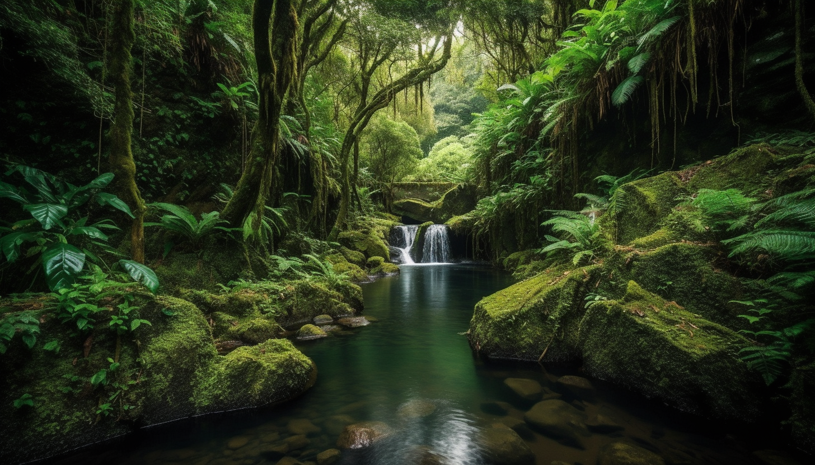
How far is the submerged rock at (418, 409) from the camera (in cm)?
291.2
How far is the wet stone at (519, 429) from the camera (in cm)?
260.0
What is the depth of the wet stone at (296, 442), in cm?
241.6
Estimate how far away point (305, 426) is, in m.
2.580
